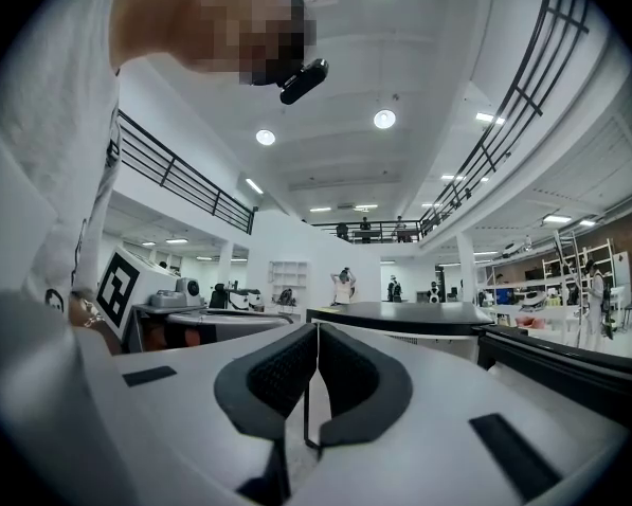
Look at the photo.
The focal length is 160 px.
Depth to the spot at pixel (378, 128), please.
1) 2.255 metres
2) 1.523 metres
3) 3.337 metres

3) 3.337 metres

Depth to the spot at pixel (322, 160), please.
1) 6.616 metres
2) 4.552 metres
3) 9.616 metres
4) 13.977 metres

2) 4.552 metres

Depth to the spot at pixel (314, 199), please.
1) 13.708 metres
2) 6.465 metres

2) 6.465 metres

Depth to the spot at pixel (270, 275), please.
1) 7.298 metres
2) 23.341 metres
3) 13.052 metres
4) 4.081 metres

4) 4.081 metres

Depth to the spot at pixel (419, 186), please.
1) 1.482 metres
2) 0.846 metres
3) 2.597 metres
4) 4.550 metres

4) 4.550 metres

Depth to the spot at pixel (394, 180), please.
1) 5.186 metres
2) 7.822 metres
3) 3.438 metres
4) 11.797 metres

1) 5.186 metres

